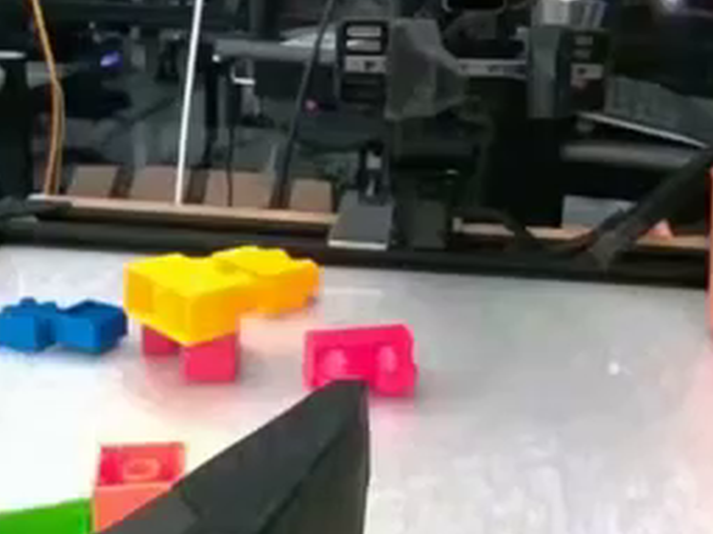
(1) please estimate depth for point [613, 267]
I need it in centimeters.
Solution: 73.3 centimeters
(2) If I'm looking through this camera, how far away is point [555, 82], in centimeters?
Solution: 58.7 centimeters
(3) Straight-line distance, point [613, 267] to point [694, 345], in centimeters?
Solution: 15.4 centimeters
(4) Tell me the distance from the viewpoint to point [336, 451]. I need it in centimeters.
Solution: 8.9 centimeters
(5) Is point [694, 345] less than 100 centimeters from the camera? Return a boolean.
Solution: true
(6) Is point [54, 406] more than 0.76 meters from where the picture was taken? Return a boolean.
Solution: false
